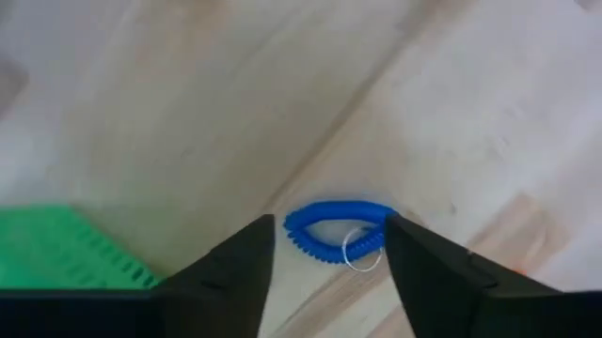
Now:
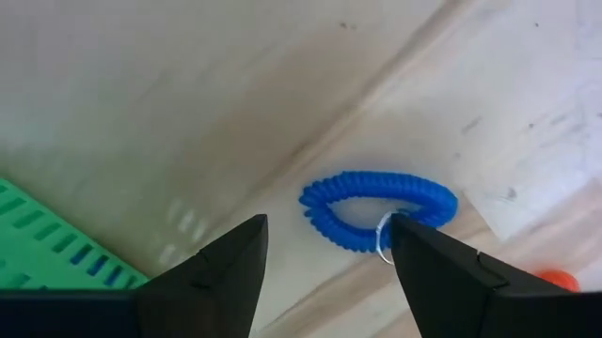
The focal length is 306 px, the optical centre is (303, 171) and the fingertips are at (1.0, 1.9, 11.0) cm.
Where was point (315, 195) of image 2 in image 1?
[295, 221]
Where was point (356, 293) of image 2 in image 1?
[341, 301]
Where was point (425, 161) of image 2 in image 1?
[381, 186]
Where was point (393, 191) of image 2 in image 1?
[354, 213]
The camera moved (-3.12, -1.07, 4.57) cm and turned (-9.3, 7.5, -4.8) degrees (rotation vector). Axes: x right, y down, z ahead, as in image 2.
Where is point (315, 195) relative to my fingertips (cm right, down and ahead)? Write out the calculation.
Match in image 1: (295, 221)
Lens distortion: small
With the camera's turn undone = (295, 221) rotated by (9.3, -7.5, 4.8) degrees = (253, 169)
Parallax in x = 253 - 315 = -62 px
Pixels from centre = 253 - 303 = -50 px
Depth = (focal length * move right - pixels from centre * move ahead) / parallax = (306 * (-3.12) - (-50) * 4.57) / (-62) = (-954.72 - (-228.5)) / (-62) = -726.22 / (-62) = 11.7 cm
Right of the camera = (x - centre x) * depth / focal length = (315 - 303) * 11.7 / 306 = 0.5 cm
Down from the camera = (y - centre y) * depth / focal length = (195 - 171) * 11.7 / 306 = 0.9 cm
From the fingertips = (right, down, depth) - fingertips = (0.5, 0.9, 11.7) - (1.0, 1.9, 11.0) = (-0.5, -1.0, 0.7) cm
Between the fingers? maybe
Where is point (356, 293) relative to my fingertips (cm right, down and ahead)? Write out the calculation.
Match in image 1: (341, 301)
Lens distortion: small
With the camera's turn undone = (341, 301) rotated by (9.3, -7.5, 4.8) degrees = (291, 246)
Parallax in x = 291 - 356 = -65 px
Pixels from centre = 291 - 303 = -12 px
Depth = (focal length * move right - pixels from centre * move ahead) / parallax = (306 * (-3.12) - (-12) * 4.57) / (-65) = (-954.72 - (-54.84)) / (-65) = -899.88 / (-65) = 13.8 cm
Right of the camera = (x - centre x) * depth / focal length = (356 - 303) * 13.8 / 306 = 2.4 cm
Down from the camera = (y - centre y) * depth / focal length = (293 - 171) * 13.8 / 306 = 5.5 cm
From the fingertips = (right, down, depth) - fingertips = (2.4, 5.5, 13.8) - (1.0, 1.9, 11.0) = (1.4, 3.6, 2.8) cm
Between the fingers? no
